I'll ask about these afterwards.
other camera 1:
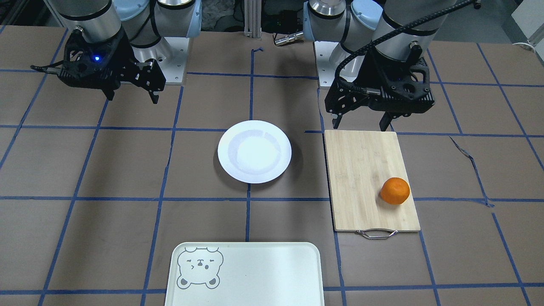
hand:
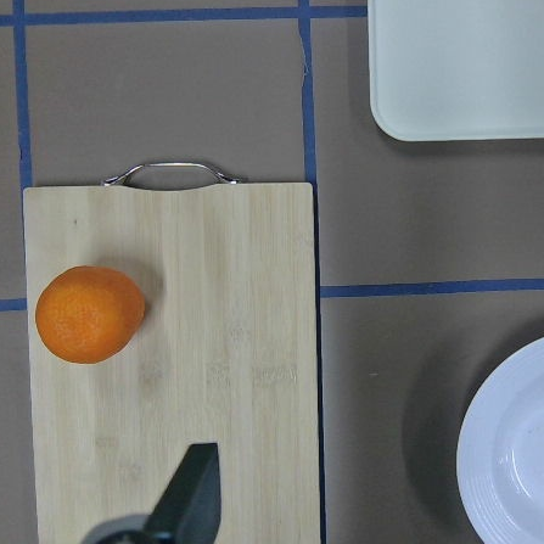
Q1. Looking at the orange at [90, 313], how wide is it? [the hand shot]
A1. ~7.7 cm

